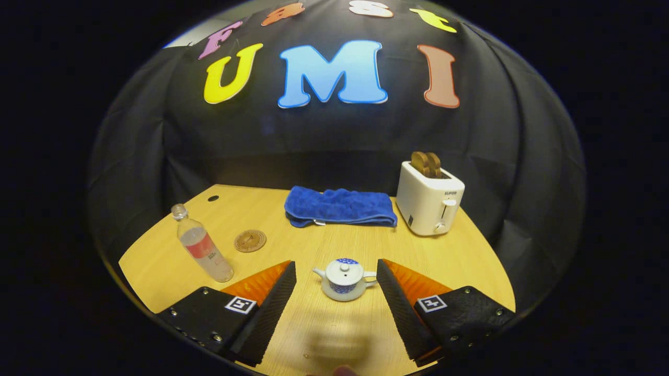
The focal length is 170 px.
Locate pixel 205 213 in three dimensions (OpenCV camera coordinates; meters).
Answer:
(-0.494, 0.088, 0.488)

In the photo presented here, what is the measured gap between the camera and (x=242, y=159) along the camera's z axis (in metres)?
0.612

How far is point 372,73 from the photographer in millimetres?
395

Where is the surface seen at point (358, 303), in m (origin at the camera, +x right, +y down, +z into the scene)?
(0.040, 0.216, 0.226)

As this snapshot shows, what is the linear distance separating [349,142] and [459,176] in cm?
45.4

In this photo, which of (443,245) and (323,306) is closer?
(323,306)

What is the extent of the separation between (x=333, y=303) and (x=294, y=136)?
1.833ft

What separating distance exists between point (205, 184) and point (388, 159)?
910mm

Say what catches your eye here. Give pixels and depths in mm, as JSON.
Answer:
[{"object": "wooden table", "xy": [460, 260], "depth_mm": 276}]

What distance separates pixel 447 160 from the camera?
50.9cm

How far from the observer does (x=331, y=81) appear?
1.407 feet

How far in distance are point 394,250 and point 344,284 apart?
0.187 m

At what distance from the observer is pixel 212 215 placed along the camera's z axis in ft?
1.564

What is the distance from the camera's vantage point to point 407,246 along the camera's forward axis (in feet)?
1.184

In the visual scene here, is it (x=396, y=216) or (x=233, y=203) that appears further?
(x=233, y=203)

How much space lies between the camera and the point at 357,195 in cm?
53.8

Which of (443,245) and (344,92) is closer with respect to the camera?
(443,245)

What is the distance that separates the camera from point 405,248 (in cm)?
35.6
